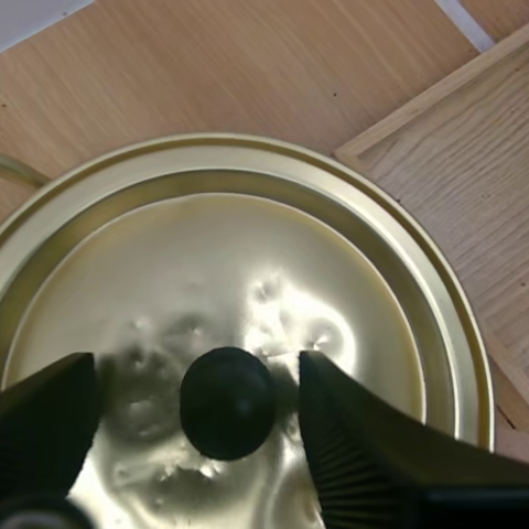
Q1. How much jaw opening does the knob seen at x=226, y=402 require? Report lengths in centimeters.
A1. It's about 2.6 cm across.

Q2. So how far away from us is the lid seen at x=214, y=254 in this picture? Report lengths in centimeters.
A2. Somewhere near 13.9 cm.

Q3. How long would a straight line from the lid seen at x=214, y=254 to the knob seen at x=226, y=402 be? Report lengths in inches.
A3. Just about 1.9 in.

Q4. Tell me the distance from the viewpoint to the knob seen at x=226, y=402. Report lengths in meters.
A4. I'd say 0.109 m.

